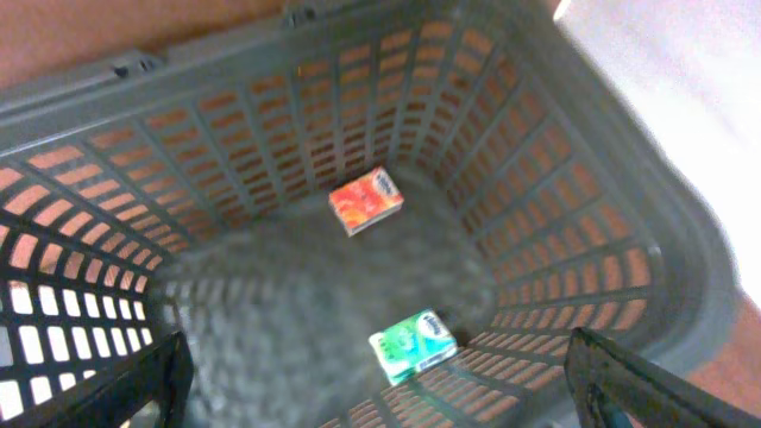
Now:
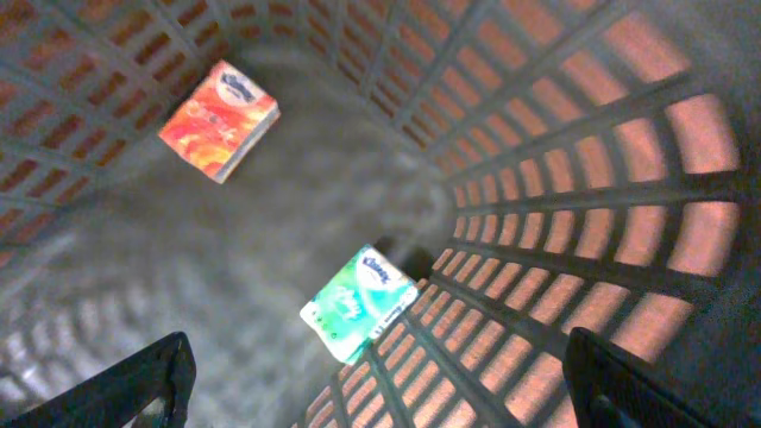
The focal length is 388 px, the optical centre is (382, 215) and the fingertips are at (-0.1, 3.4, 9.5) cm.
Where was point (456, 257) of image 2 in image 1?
[489, 336]
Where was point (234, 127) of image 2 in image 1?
[375, 205]
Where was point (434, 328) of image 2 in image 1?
[464, 375]
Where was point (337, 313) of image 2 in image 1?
[397, 344]
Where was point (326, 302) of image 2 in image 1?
[391, 335]
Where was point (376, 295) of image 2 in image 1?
[428, 341]
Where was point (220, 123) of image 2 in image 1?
[367, 200]
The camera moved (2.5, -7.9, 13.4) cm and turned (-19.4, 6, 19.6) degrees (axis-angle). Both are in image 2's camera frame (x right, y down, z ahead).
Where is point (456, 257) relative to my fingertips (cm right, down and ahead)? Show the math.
In image 1: (489, 336)
Lens distortion: small
Corrected for the turn = (489, 336) rotated by (19.4, -6, -19.6) degrees = (455, 169)
Shift in y = 169 − 257 = -88 px
Pixels from centre = 169 − 215 = -46 px
Depth = (focal length × move down − pixels from centre × move ahead) / shift = (388 × (-7.9) − (-46) × 13.4) / (-88) = (-3065.2 − (-616.4)) / (-88) = -2448.8 / (-88) = 27.8 cm
Right of the camera = (x − centre x) × depth / focal length = (456 − 382) × 27.8 / 388 = 5.3 cm
Down from the camera = (y − centre y) × depth / focal length = (257 − 215) × 27.8 / 388 = 3.0 cm
Offset = (right, down, depth) − fingertips = (5.3, 3.0, 27.8) − (-0.1, 3.4, 9.5) = (5.4, -0.4, 18.3) cm
Would closing now pinch that exact spot? no
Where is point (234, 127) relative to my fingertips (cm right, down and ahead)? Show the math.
In image 1: (375, 205)
Lens distortion: small
Corrected for the turn = (375, 205) rotated by (19.4, -6, -19.6) degrees = (306, 80)
Shift in x = 306 − 234 = 72 px
Pixels from centre = 306 − 382 = -76 px
Depth = (focal length × move right − pixels from centre × move ahead) / shift = (388 × 2.5 − (-76) × 13.4) / 72 = (970 − (-1018.4)) / 72 = 1988.4 / 72 = 27.6 cm
Right of the camera = (x − centre x) × depth / focal length = (234 − 382) × 27.6 / 388 = -10.5 cm
Down from the camera = (y − centre y) × depth / focal length = (127 − 215) × 27.6 / 388 = -6.3 cm
Offset = (right, down, depth) − fingertips = (-10.5, -6.3, 27.6) − (-0.1, 3.4, 9.5) = (-10.4, -9.7, 18.1) cm
Would closing now pinch that exact spot? no
